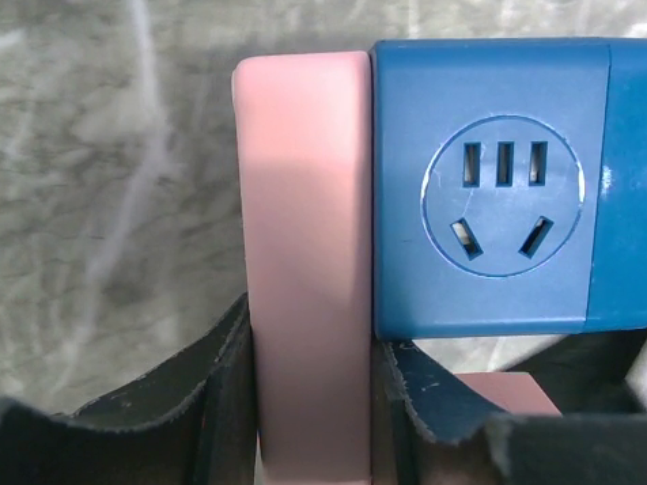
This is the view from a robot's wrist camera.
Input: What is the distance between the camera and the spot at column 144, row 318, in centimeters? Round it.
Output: ~17 cm
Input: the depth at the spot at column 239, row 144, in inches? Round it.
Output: ~4 in
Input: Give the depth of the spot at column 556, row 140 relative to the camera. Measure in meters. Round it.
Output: ~0.10 m
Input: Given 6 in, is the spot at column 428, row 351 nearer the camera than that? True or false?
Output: False
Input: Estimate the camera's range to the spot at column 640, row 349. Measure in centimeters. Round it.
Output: ~19 cm
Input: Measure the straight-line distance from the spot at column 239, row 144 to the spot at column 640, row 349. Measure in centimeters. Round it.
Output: ~17 cm
